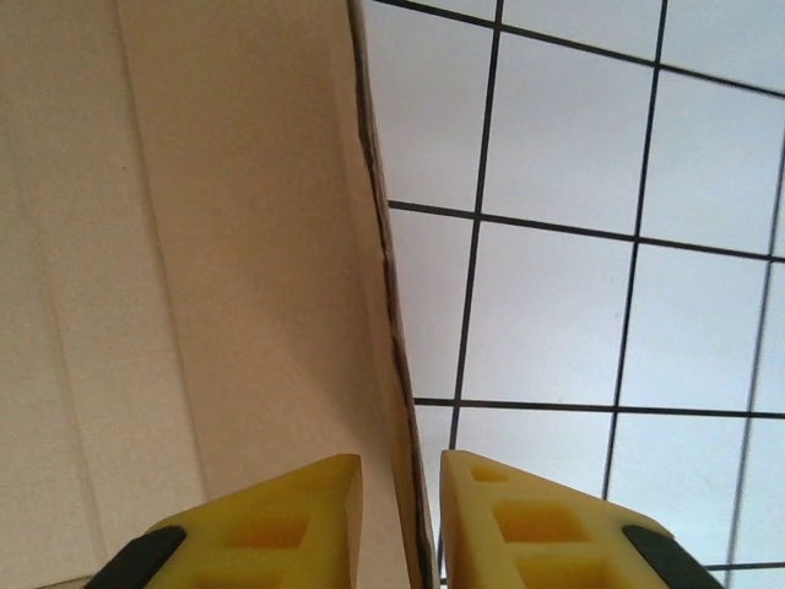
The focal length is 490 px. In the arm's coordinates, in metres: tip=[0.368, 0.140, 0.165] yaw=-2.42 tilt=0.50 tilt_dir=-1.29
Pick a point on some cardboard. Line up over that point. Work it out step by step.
Cardboard: at (191, 135)
Spot straight below the gripper: (329, 366)
Gap right in the picture ~ -0.061 m
Gap up in the picture ~ 0.109 m
Picture right, in the arm's axes = (cos(yaw), sin(yaw)) = (cos(-2.42), sin(-2.42)) = (-0.751, -0.661)
Picture up, in the arm's axes = (-sin(yaw), cos(yaw)) = (0.661, -0.751)
Move = gap right * picture right + gap up * picture up = -0.061 * (-0.751, -0.661) + 0.109 * (0.661, -0.751) = (0.118, -0.042) m
Target = tip + move = (0.368, 0.140) + (0.118, -0.042) = (0.486, 0.098) m
Length of the move = sqrt(0.118**2 + (-0.042)**2) = 0.125 m
Lined up to begin with (within 0.02 m)? 0.125 >= 0.02, so no
